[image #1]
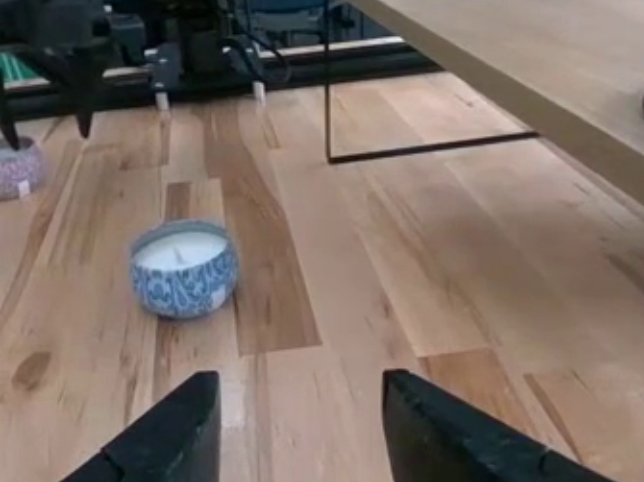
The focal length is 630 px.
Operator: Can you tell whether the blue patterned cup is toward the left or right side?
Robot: left
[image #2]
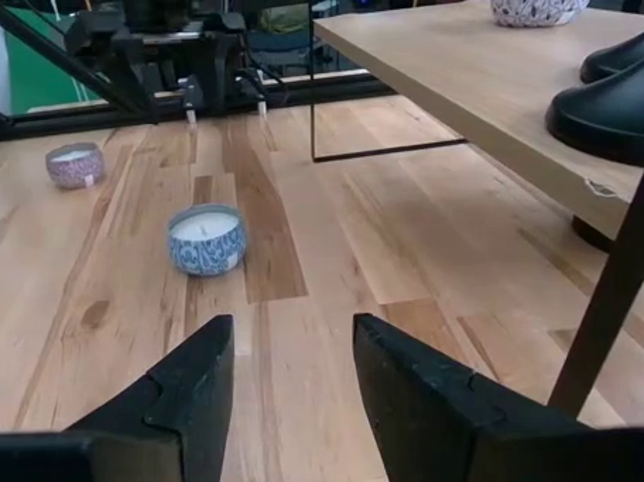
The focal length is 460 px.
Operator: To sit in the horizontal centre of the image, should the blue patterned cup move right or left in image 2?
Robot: right
